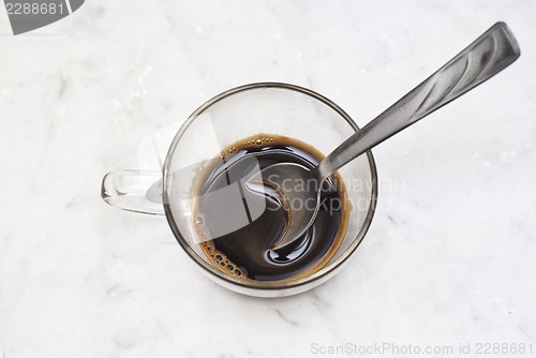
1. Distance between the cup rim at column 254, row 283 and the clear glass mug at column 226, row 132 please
62 mm.
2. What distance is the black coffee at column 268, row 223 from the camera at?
334 mm.
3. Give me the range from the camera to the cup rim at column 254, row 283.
300 mm.
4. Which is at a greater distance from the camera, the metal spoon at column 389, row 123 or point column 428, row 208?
Point column 428, row 208.
